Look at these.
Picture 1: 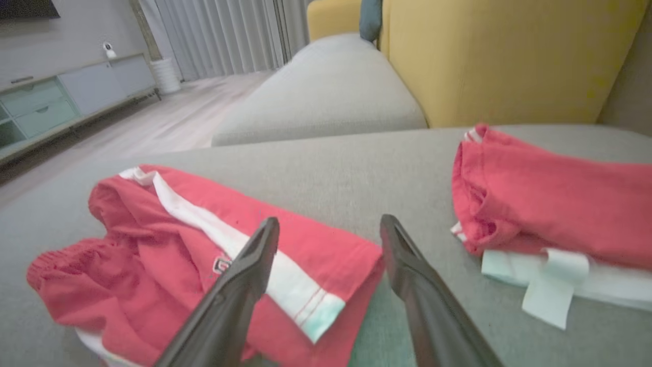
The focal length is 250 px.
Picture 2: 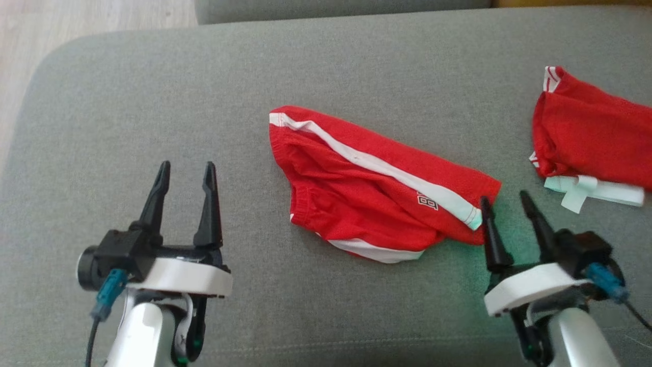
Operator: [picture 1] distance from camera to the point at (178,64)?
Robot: 354.3cm
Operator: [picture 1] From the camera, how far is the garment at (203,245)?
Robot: 17.6cm
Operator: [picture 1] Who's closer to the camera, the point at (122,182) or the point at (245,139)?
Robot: the point at (122,182)
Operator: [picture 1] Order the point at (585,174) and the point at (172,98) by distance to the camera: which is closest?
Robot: the point at (585,174)
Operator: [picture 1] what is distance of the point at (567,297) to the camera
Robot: 15.6cm
